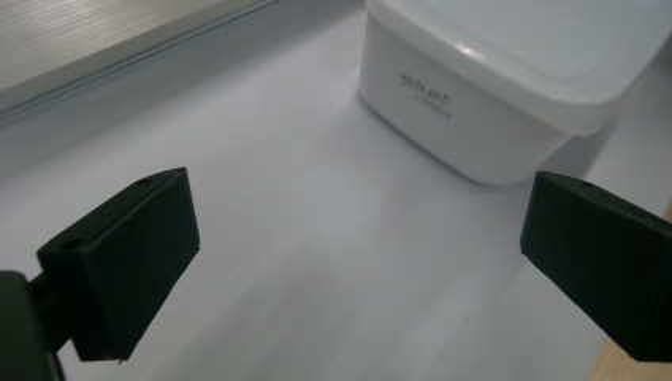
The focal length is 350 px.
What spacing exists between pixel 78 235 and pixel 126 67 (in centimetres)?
17.0

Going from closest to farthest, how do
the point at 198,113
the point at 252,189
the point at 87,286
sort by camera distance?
the point at 87,286 → the point at 252,189 → the point at 198,113

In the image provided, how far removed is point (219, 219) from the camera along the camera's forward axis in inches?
5.96

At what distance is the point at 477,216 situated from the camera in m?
0.165

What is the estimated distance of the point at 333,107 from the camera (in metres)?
0.194

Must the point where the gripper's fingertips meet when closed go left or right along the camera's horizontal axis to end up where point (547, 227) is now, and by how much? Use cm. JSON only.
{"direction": "right", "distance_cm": 3.6}

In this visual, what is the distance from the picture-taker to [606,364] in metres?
0.137

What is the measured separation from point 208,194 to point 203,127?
4.1cm

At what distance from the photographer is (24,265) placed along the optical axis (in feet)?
0.439

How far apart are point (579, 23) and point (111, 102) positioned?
224 mm

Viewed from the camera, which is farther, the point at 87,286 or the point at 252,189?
the point at 252,189

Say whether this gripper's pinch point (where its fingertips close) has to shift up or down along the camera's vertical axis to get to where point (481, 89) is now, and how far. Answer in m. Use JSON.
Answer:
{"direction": "up", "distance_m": 0.042}

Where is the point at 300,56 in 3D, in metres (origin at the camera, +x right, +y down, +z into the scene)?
(-0.022, -0.084, 0.214)

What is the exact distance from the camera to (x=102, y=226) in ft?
0.212

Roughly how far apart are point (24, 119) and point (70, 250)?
163 millimetres

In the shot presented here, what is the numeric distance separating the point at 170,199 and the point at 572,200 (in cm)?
8.8

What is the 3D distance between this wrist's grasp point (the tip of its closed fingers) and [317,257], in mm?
47

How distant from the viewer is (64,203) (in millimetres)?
148

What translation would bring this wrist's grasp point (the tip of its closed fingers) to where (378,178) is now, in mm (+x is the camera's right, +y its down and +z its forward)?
(11, -8, 60)

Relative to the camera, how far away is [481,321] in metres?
0.139

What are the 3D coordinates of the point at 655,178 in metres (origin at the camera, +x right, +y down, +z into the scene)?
(0.177, -0.007, 0.189)

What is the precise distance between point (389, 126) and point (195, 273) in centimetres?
12.2

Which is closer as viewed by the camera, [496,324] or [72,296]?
[72,296]

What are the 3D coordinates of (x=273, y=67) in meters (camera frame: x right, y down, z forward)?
(-0.038, -0.074, 0.207)

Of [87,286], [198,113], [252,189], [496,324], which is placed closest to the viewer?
[87,286]

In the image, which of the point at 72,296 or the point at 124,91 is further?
the point at 124,91

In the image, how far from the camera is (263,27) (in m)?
0.225
